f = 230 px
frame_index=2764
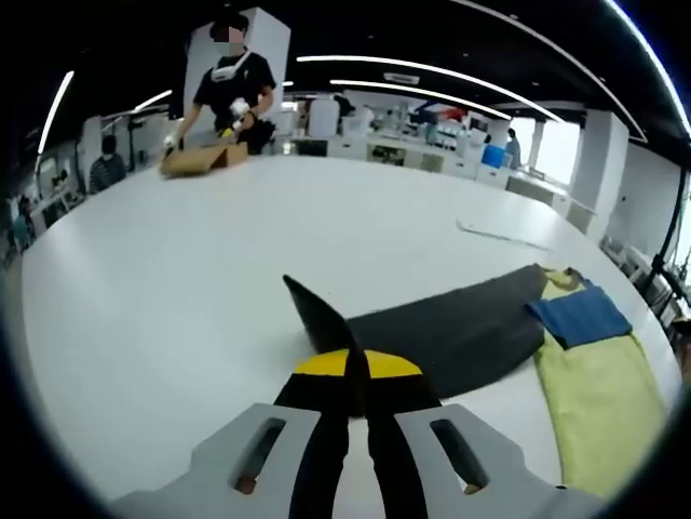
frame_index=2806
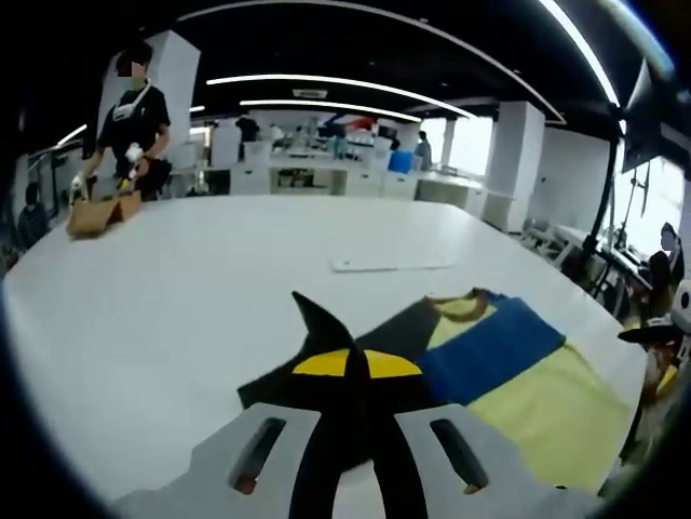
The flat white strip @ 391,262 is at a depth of nineteen inches.
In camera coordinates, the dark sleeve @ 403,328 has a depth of twelve inches.
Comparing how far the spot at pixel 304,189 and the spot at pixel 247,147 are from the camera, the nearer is the spot at pixel 247,147.
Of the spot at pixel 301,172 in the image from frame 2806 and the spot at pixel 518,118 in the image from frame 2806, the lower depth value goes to the spot at pixel 518,118 in the image from frame 2806.
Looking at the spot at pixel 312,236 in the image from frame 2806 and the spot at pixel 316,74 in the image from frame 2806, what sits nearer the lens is the spot at pixel 312,236 in the image from frame 2806.
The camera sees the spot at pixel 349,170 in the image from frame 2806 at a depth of eighty-six inches.
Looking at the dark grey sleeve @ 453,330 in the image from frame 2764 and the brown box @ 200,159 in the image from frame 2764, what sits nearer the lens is the dark grey sleeve.
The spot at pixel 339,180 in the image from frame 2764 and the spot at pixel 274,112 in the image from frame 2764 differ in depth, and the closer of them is the spot at pixel 339,180 in the image from frame 2764.
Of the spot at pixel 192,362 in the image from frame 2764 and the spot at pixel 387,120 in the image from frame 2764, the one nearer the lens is the spot at pixel 192,362 in the image from frame 2764.
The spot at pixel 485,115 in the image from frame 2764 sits one hundred ninety-eight inches from the camera.
